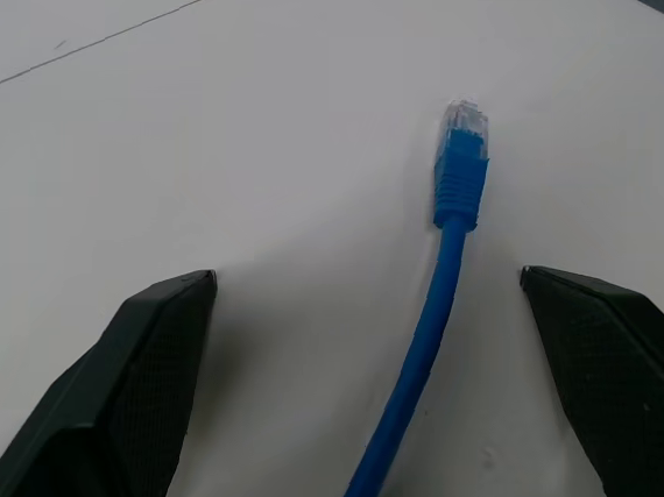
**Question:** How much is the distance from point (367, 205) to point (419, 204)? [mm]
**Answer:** 13

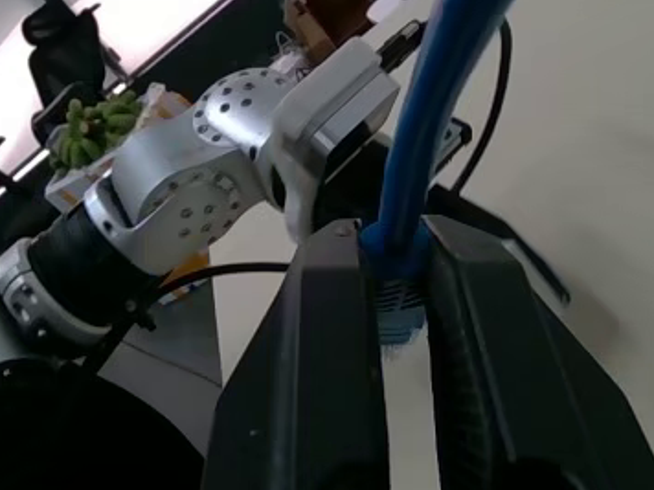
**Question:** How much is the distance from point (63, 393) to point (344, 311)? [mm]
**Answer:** 332

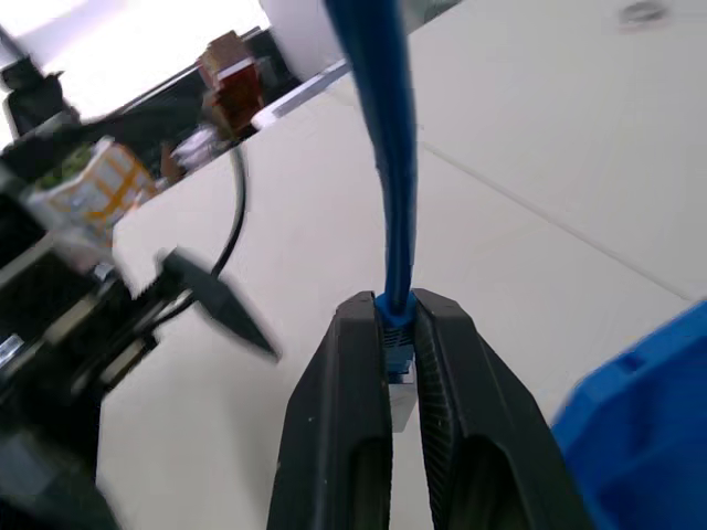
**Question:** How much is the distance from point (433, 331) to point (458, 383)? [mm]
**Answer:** 12

